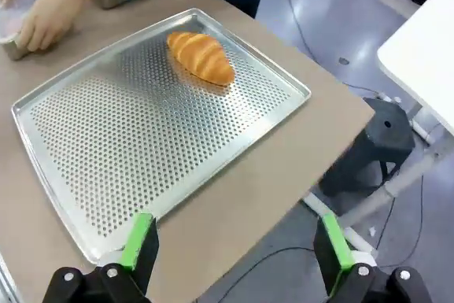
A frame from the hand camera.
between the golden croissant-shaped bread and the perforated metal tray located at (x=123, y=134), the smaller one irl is the golden croissant-shaped bread.
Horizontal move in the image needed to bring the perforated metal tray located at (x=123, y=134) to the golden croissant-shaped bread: right.
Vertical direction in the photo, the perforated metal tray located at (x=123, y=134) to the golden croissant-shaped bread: up.
